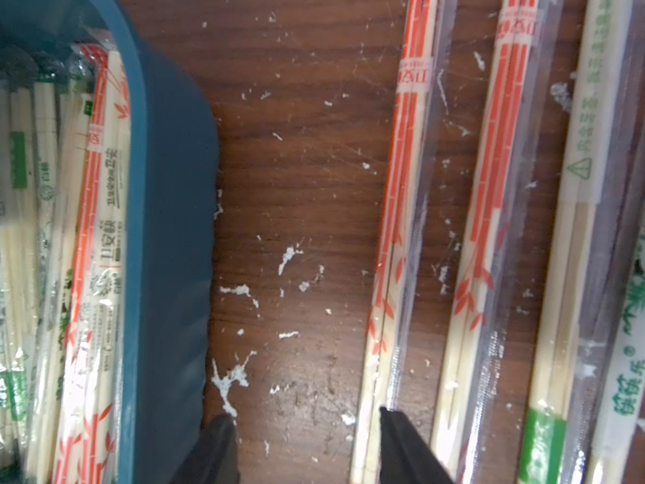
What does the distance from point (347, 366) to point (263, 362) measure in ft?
0.13

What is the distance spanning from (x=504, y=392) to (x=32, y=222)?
23.4 centimetres

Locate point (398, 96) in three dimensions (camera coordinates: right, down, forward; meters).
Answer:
(0.030, -0.056, 0.153)

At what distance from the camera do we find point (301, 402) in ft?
0.56

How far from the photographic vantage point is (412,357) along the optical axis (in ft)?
0.53

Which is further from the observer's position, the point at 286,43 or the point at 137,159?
the point at 286,43

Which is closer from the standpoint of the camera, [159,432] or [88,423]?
[159,432]

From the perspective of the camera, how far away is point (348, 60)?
6.32 inches

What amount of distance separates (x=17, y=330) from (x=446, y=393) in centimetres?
21.6

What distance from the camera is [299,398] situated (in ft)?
0.56

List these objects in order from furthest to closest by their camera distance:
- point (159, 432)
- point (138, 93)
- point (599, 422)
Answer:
1. point (599, 422)
2. point (159, 432)
3. point (138, 93)

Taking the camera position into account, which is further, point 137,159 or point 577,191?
point 577,191

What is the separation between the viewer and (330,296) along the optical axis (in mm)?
167

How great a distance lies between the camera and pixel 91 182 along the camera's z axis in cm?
15.9

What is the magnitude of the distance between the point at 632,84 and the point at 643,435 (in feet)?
0.39

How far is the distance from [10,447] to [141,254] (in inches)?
6.70

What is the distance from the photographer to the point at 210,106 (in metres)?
0.17

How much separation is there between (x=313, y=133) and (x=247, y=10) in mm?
66

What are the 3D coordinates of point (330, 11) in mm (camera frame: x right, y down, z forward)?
(3, -96, 161)

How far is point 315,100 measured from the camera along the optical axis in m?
0.16

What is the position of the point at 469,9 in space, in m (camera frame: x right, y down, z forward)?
(0.058, -0.087, 0.151)

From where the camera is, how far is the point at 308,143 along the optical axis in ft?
0.54

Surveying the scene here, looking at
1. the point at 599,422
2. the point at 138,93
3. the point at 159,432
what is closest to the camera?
the point at 138,93
